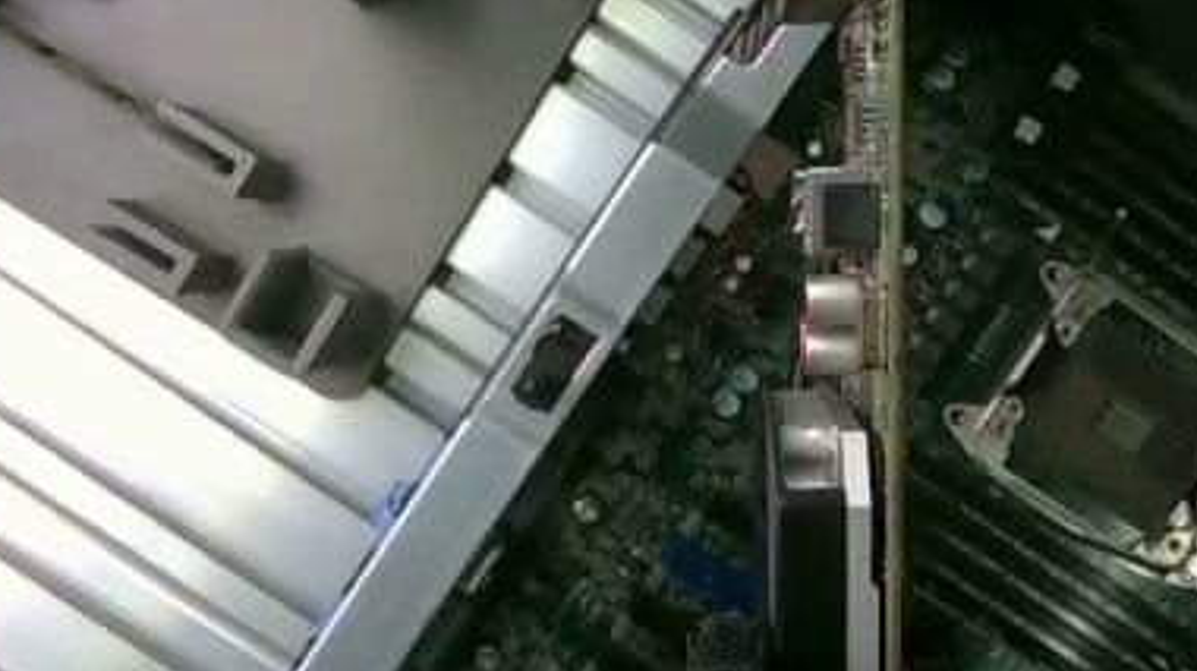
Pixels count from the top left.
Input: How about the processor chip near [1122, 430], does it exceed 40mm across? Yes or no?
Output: Yes
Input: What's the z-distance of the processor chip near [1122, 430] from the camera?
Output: 40.6cm, roughly.
